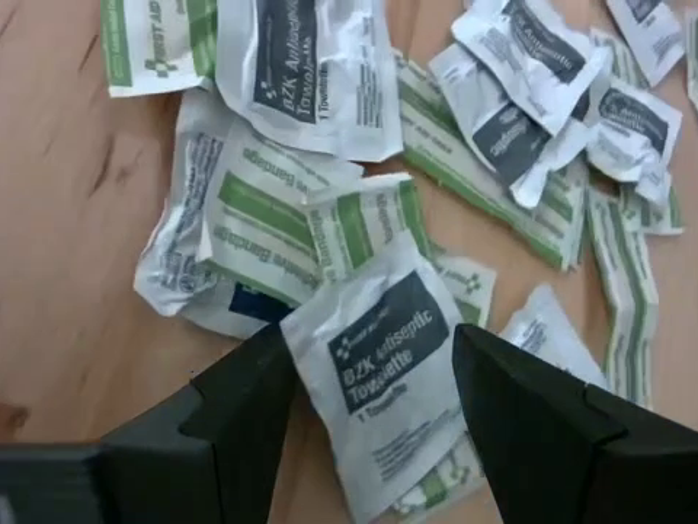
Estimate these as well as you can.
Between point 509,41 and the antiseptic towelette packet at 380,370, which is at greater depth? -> point 509,41
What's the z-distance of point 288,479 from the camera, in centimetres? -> 10.3 cm
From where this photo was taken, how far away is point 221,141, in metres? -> 0.102 m
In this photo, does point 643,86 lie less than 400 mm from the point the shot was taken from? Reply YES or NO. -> YES
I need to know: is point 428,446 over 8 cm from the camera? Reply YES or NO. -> YES
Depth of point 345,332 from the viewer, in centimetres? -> 11.0 cm
